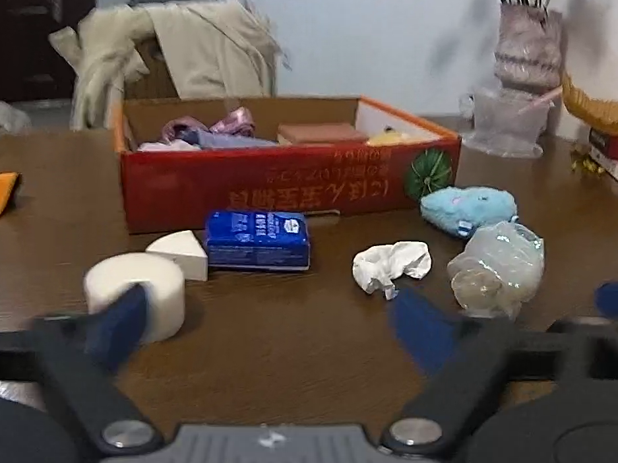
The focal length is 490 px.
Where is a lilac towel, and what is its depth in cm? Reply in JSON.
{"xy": [245, 120], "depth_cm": 56.6}
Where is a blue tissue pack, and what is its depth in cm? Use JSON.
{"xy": [241, 239], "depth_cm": 34.3}
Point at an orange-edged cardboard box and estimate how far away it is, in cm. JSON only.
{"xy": [168, 188], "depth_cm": 38.7}
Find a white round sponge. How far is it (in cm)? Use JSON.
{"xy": [164, 307], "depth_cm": 25.9}
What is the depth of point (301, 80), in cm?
198.2
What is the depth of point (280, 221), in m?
0.371
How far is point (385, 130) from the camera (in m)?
0.602
